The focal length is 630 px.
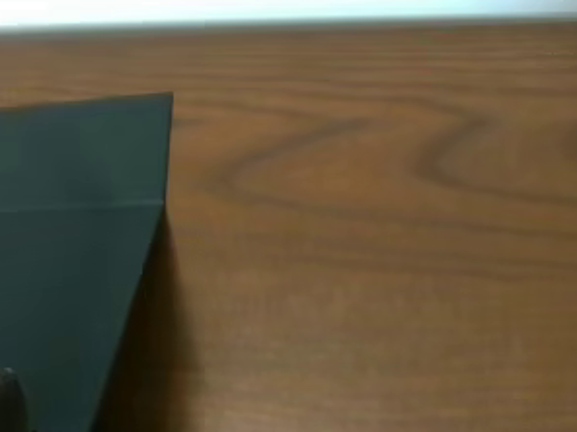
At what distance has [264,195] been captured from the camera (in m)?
0.40

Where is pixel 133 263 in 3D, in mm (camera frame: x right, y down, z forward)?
(-91, 28, 383)

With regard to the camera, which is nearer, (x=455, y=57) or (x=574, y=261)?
(x=574, y=261)

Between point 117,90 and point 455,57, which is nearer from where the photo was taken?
point 455,57

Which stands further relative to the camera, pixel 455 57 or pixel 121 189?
pixel 121 189

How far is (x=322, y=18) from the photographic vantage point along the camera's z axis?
0.43 m

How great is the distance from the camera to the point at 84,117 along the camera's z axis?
443 millimetres

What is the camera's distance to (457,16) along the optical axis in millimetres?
406

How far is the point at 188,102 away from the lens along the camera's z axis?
42.8cm

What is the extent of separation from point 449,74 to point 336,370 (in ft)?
0.63

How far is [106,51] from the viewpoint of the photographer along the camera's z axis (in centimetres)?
45.4

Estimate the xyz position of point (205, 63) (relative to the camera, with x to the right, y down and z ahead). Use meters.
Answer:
(-0.056, -0.105, 0.432)

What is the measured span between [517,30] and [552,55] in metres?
0.03

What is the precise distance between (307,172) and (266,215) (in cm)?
3.7

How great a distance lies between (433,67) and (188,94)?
164 millimetres

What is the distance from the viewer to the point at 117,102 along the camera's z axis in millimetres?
439

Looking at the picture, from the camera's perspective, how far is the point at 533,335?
1.122 ft

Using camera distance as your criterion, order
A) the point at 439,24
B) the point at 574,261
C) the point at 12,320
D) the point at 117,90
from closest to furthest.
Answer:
1. the point at 574,261
2. the point at 12,320
3. the point at 439,24
4. the point at 117,90

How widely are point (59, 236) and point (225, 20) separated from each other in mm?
184

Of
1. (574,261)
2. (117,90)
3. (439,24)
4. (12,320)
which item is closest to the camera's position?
(574,261)

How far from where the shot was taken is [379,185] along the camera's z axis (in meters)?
0.38

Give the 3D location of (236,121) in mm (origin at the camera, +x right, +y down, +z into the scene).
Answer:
(-33, -62, 416)

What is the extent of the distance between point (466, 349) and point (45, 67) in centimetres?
34.9
